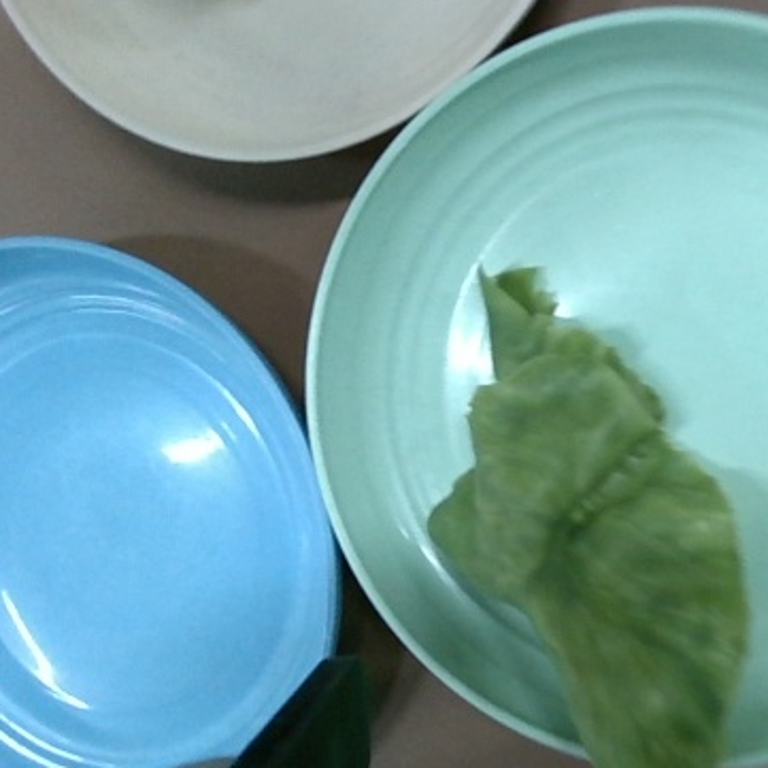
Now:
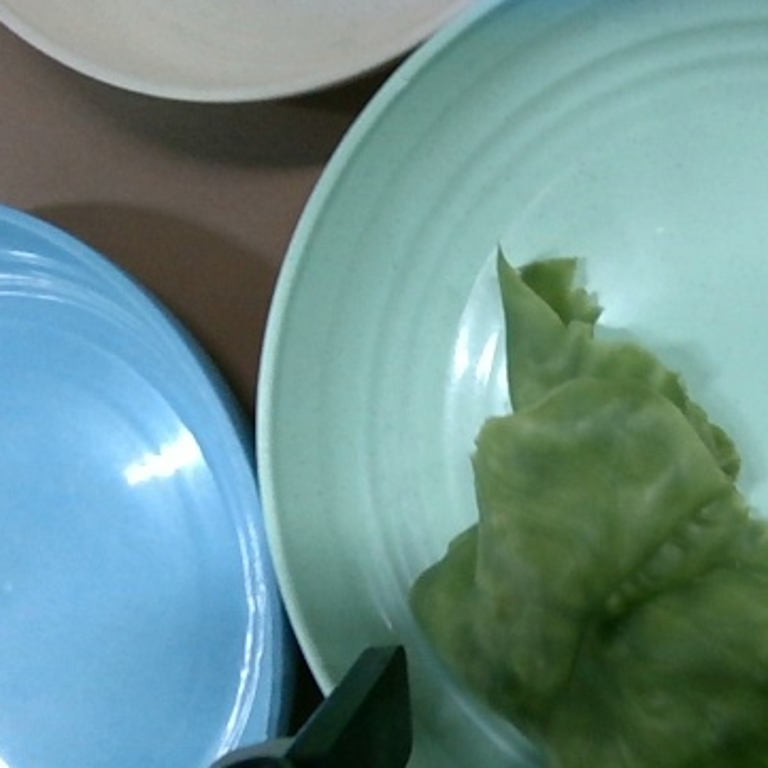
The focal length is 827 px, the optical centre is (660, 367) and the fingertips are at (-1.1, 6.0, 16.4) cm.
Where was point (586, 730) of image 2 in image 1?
[556, 598]
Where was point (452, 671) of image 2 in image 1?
[460, 577]
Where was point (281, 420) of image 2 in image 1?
[324, 397]
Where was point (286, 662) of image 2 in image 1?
[335, 577]
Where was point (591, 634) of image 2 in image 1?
[560, 536]
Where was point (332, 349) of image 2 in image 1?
[359, 343]
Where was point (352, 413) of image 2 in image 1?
[374, 390]
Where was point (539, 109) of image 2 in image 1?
[505, 156]
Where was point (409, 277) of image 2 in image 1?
[413, 285]
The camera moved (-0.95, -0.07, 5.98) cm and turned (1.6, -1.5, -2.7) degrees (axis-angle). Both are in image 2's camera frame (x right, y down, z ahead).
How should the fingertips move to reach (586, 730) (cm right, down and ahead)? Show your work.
Same point in image 1: (556, 598)
Lens distortion: small
With the camera's turn undone = (556, 598) rotated by (-1.6, 1.5, 2.7) degrees = (566, 618)
Shift in y = 618 − 730 = -112 px
Pixels from centre = 618 − 367 = 251 px
Depth = (focal length × move down − pixels from centre × move ahead) ÷ shift = (827 × (-0.07) − 251 × 5.98) ÷ (-112) = (-57.89 − 1500.98) ÷ (-112) = -1558.87 ÷ (-112) = 13.9 cm
Right of the camera = (x − centre x) × depth ÷ focal length = (586 − 660) × 13.9 ÷ 827 = -1.2 cm
Down from the camera = (y − centre y) × depth ÷ focal length = (730 − 367) × 13.9 ÷ 827 = 6.1 cm
From the fingertips = (right, down, depth) − fingertips = (-1.2, 6.1, 13.9) − (-1.1, 6.0, 16.4) = (-0.1, 0.1, -2.5) cm
Between the fingers? yes
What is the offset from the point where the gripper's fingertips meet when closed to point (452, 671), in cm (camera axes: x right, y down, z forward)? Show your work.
Same point in image 1: (460, 577)
Lens distortion: small
With the camera's turn undone = (460, 577) rotated by (-1.6, 1.5, 2.7) degrees = (471, 591)
Shift in y = 591 − 671 = -80 px
Pixels from centre = 591 − 367 = 224 px
Depth = (focal length × move down − pixels from centre × move ahead) ÷ shift = (827 × (-0.07) − 224 × 5.98) ÷ (-80) = (-57.89 − 1339.52) ÷ (-80) = -1397.41 ÷ (-80) = 17.5 cm
Right of the camera = (x − centre x) × depth ÷ focal length = (452 − 660) × 17.5 ÷ 827 = -4.4 cm
Down from the camera = (y − centre y) × depth ÷ focal length = (671 − 367) × 17.5 ÷ 827 = 6.4 cm
From the fingertips = (right, down, depth) − fingertips = (-4.4, 6.4, 17.5) − (-1.1, 6.0, 16.4) = (-3.3, 0.4, 1.1) cm
Between the fingers? maybe
